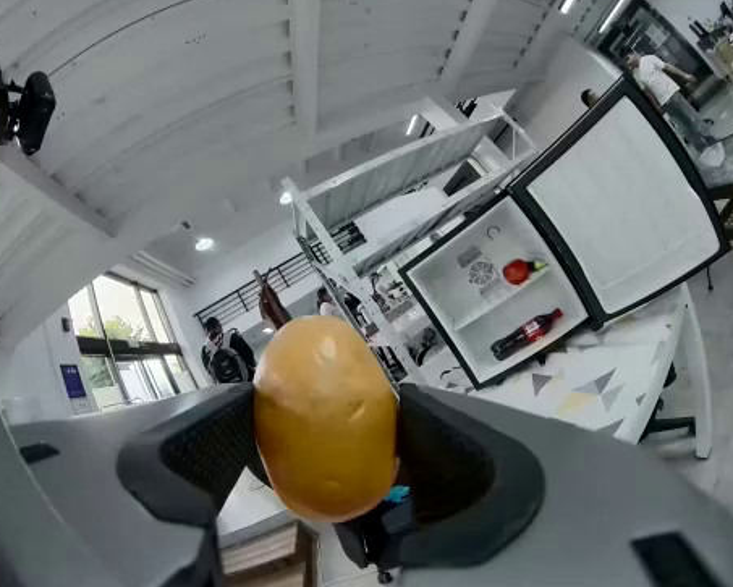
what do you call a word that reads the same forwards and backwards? a word that reads the same both ways is called a palindrome.
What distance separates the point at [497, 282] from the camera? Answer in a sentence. That's 33.5 inches.
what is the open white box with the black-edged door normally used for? keeping food and drinks cold
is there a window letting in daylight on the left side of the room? yes, there is
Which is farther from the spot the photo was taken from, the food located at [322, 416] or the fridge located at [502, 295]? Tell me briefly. Looks like the fridge.
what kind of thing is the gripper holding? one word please fruit
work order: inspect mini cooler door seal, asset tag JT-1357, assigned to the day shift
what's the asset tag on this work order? JT-1357
